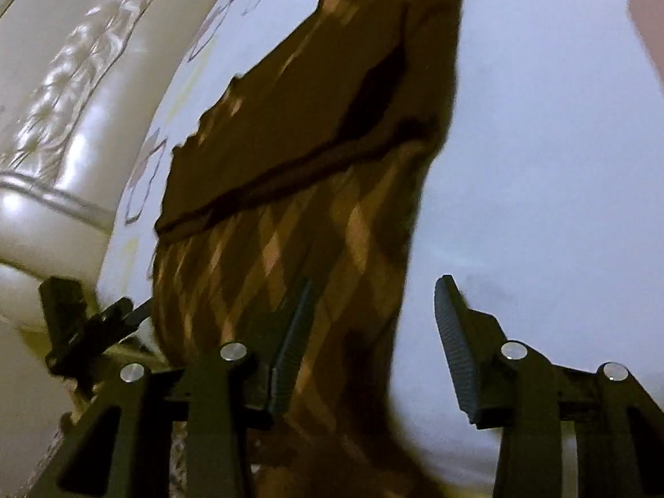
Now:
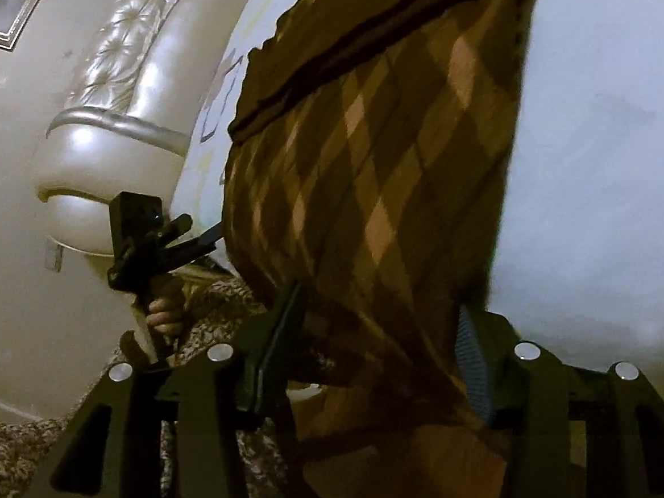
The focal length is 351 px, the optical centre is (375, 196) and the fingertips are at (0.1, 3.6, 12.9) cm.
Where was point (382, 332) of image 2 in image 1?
[306, 441]
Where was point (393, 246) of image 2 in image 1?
[310, 382]
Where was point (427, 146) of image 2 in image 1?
[333, 302]
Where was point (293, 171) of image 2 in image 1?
[220, 295]
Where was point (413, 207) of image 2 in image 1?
[324, 353]
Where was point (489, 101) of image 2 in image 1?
[381, 271]
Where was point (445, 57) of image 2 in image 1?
[344, 224]
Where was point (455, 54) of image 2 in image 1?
[351, 223]
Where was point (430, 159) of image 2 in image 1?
[336, 313]
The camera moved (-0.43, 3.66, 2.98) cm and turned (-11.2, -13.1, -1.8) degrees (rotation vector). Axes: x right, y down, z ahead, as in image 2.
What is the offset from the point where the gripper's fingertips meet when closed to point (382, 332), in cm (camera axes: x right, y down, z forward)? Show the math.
Match in image 1: (306, 441)
Lens distortion: too large to triangulate
Depth ~ 14.7 cm
Right of the camera ~ 0.3 cm
Down from the camera ~ 6.0 cm
Offset = (right, down, depth) - fingertips = (0.3, 6.0, 14.7) - (0.1, 3.6, 12.9) = (0.2, 2.4, 1.8) cm
Would the fingertips close on that exact spot? no
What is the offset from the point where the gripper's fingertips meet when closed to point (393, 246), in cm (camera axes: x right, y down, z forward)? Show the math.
Match in image 1: (310, 382)
Lens distortion: too large to triangulate
Depth ~ 13.5 cm
Right of the camera = (x - centre x) * depth / focal length = (393 - 375) * 13.5 / 351 = 0.7 cm
Down from the camera = (y - centre y) * depth / focal length = (246 - 196) * 13.5 / 351 = 1.9 cm
Offset = (right, down, depth) - fingertips = (0.7, 1.9, 13.5) - (0.1, 3.6, 12.9) = (0.6, -1.7, 0.6) cm
Would the fingertips close on that exact spot? maybe
